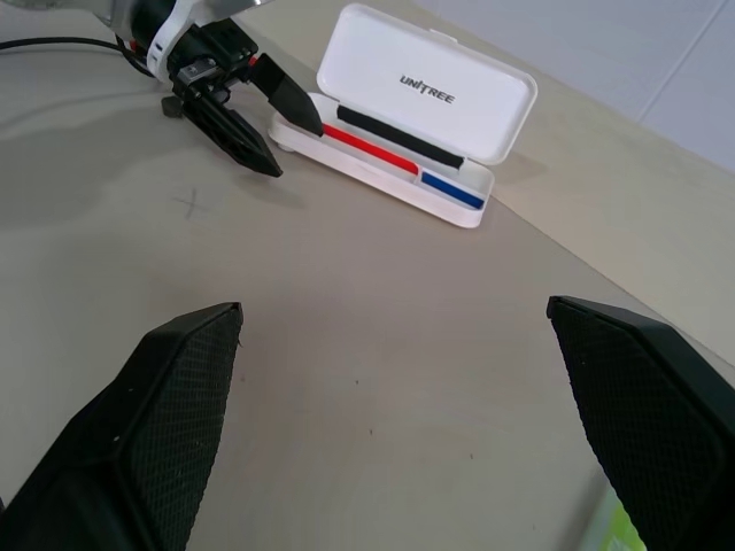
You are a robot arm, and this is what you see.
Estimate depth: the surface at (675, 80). 59.8 cm
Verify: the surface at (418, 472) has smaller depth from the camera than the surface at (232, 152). Yes
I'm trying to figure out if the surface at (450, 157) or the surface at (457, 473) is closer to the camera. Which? The surface at (457, 473)
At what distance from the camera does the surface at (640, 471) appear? 7.0 cm
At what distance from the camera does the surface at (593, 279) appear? 37.3 cm
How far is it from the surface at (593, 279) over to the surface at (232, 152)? 30.3 cm
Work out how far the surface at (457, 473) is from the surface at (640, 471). 17.8 cm
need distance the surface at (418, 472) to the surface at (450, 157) 27.7 cm
